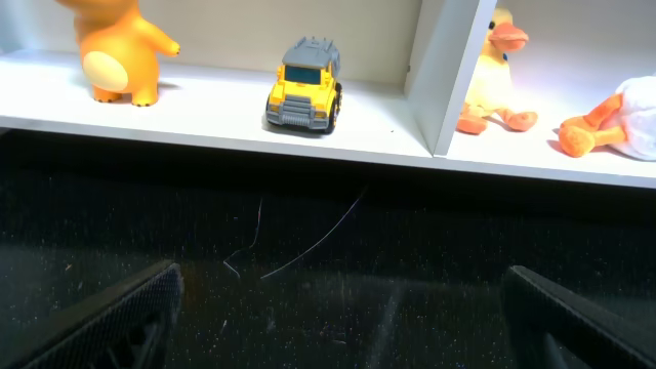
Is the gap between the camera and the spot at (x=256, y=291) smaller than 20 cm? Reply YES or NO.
NO.
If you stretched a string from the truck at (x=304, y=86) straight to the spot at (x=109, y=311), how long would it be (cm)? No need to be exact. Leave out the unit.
25
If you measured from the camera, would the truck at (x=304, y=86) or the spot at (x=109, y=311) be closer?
spot at (x=109, y=311)
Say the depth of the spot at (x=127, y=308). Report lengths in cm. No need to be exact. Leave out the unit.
8
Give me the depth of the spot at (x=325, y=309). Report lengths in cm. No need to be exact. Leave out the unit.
27
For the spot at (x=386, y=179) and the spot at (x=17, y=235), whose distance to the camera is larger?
spot at (x=386, y=179)
